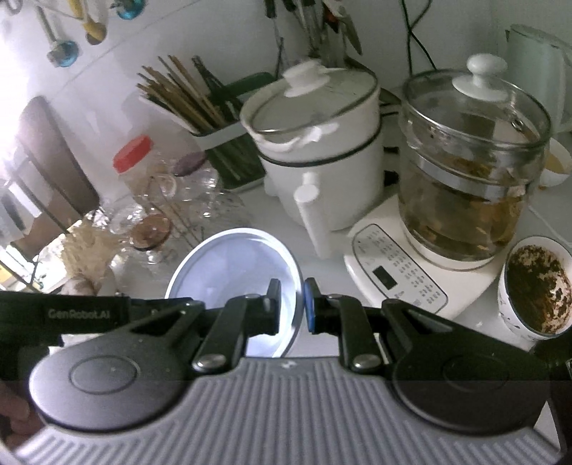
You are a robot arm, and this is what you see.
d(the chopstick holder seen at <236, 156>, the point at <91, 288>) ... 0.346 metres
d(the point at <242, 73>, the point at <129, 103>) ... 0.228 metres
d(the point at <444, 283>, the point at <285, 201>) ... 0.238 metres
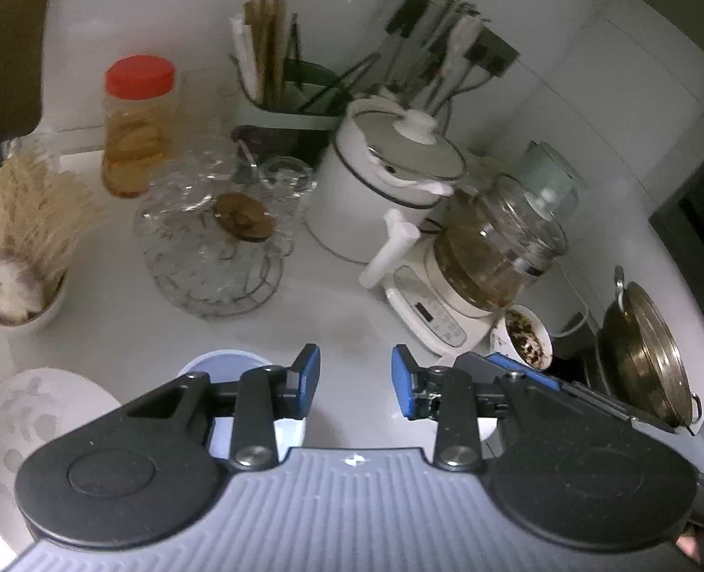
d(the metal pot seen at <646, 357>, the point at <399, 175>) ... 0.521 metres
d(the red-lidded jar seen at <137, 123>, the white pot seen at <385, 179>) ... 0.311 metres
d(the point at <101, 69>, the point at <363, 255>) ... 0.455 metres
